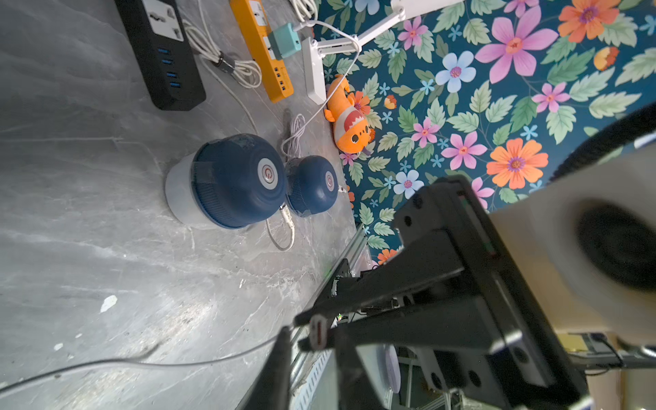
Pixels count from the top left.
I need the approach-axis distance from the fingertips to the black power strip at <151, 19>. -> 223 mm
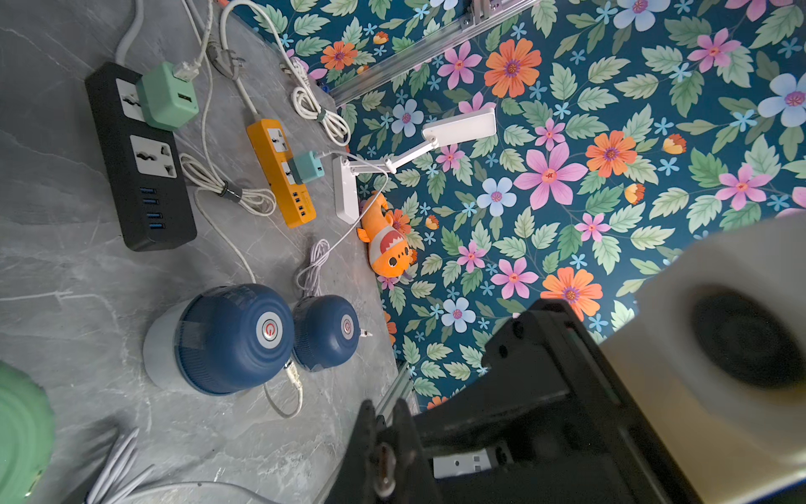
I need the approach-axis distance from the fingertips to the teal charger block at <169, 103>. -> 222 mm
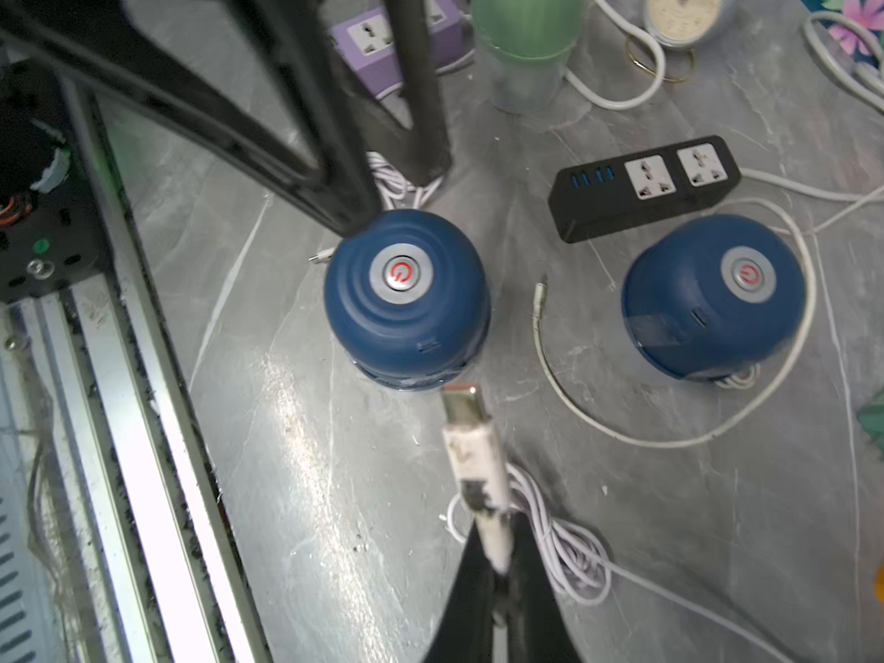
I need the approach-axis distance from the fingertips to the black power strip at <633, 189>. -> 255 mm
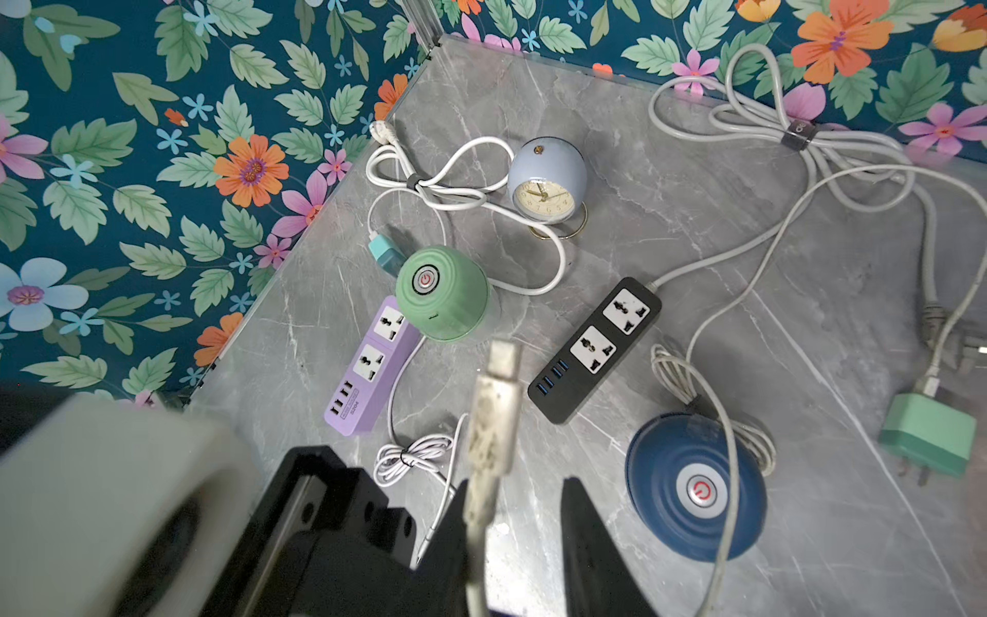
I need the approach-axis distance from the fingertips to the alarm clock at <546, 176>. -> 306 mm
